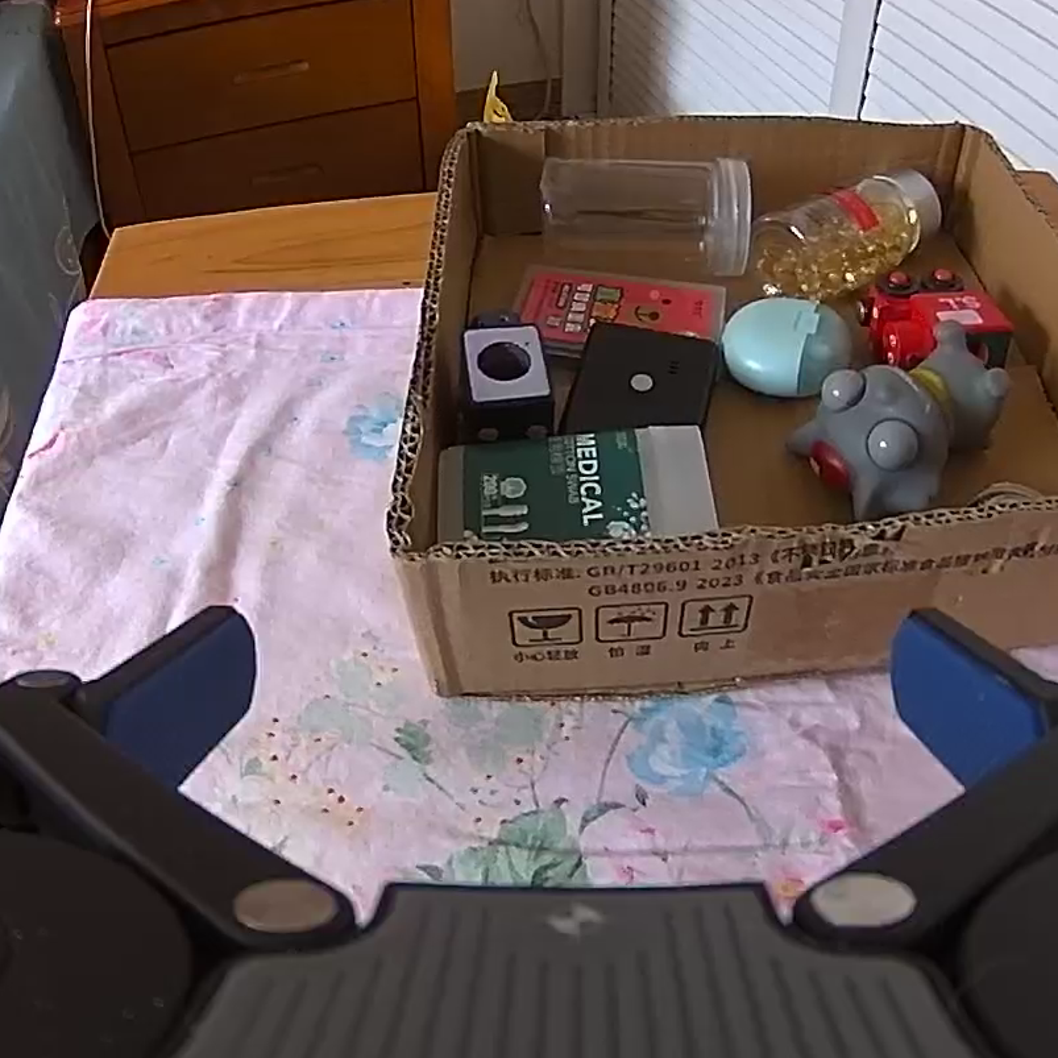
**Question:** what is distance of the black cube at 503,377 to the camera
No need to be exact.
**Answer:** The image puts the black cube at 503,377 at a depth of 33cm.

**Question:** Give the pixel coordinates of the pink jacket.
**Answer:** This photo doesn't show any pink jacket.

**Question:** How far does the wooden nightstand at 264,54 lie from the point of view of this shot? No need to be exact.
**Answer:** From the viewpoint of this photo, the wooden nightstand at 264,54 is 109cm away.

